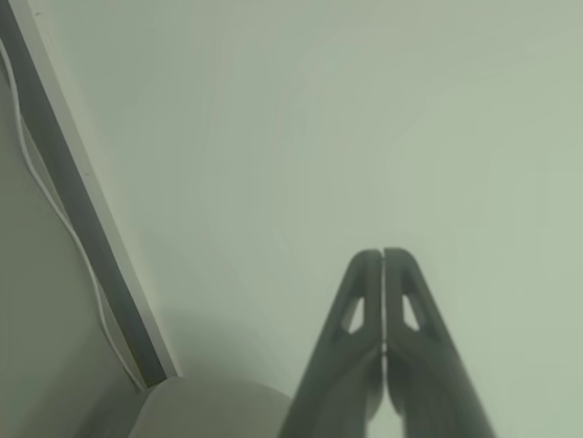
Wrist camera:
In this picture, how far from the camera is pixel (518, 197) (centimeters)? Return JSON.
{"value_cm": 64.4}
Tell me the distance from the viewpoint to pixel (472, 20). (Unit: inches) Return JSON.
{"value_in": 21.8}
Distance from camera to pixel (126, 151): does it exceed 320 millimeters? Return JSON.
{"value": true}
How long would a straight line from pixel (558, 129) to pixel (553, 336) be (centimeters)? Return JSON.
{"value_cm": 35.2}
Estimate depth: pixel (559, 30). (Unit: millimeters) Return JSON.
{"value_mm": 531}
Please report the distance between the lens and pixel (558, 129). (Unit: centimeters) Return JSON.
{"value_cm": 58.4}
